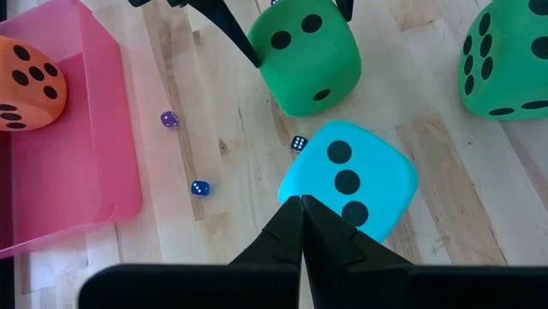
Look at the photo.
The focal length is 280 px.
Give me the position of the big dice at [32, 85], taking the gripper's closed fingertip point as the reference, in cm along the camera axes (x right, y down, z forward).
(-28.3, -9.9, 19.8)
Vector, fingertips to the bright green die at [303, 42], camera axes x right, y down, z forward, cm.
(1.1, -10.8, 10.7)
